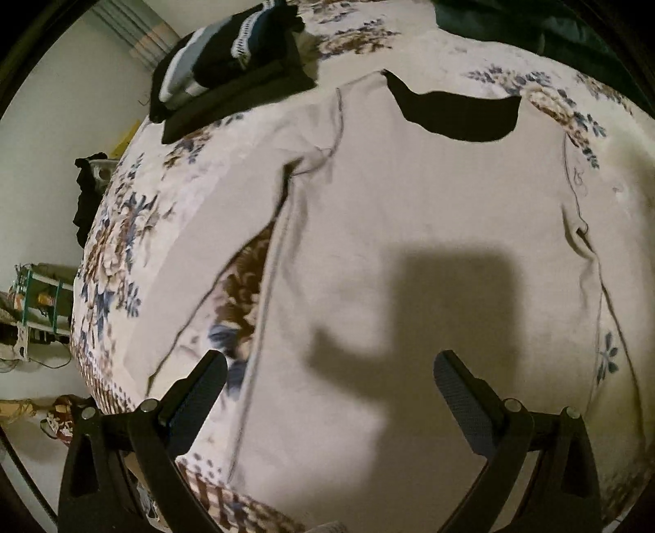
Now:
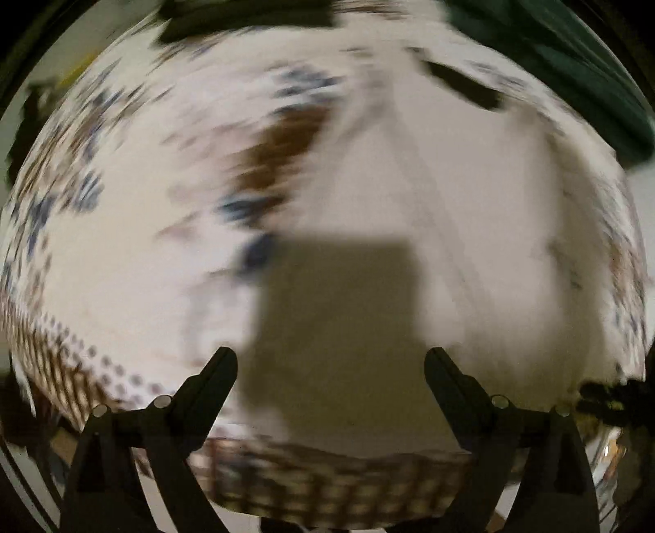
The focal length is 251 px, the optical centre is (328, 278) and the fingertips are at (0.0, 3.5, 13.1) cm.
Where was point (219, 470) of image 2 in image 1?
[224, 508]
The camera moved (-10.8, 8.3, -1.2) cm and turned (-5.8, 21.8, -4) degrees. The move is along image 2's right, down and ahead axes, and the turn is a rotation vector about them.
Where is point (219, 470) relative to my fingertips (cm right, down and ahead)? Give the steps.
Match in image 1: (224, 508)
Lens distortion: too large to triangulate
Estimated depth ≈ 15.4 cm
Right of the camera ≈ -9.5 cm
Down from the camera ≈ 16.7 cm
From the fingertips = (right, down, depth) - fingertips = (-9.5, 16.7, 15.4) - (0.0, 3.5, 13.1) = (-9.5, 13.2, 2.3) cm
Is that point where the fingertips would close? no
